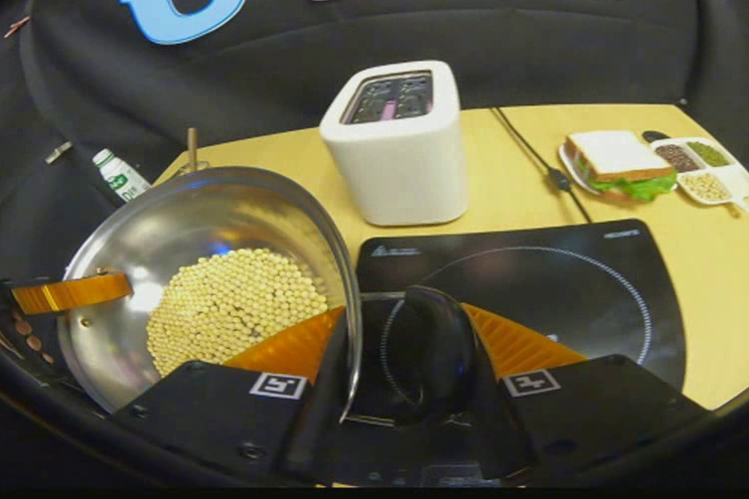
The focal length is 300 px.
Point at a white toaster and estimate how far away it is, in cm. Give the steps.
Location: (398, 144)
Opposite edges: (330, 152), (461, 139)
Apparent size = √((461 − 330)² + (152 − 139)²) = 132 px
True size ≈ 10.8 cm
Distance from the camera = focal length × true size ÷ apparent size = 300 × 10.8 ÷ 132 = 24.5 cm
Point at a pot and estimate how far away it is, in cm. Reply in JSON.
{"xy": [210, 234], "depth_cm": 21.7}
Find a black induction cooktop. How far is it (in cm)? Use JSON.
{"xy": [557, 283], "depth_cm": 19.7}
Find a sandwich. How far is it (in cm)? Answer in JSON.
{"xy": [617, 164], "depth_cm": 25.6}
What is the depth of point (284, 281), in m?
0.194
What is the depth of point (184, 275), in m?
0.204
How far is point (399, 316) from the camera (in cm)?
20.6
